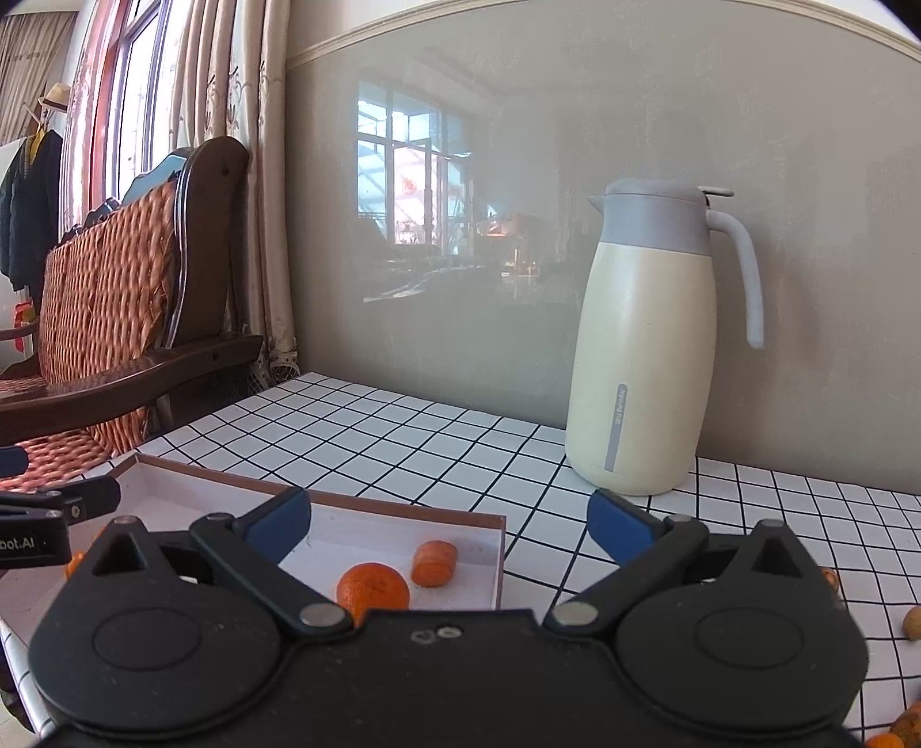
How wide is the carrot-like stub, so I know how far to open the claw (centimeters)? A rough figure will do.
Approximately 3 cm.
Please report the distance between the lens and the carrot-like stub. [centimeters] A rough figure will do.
Approximately 25 cm.
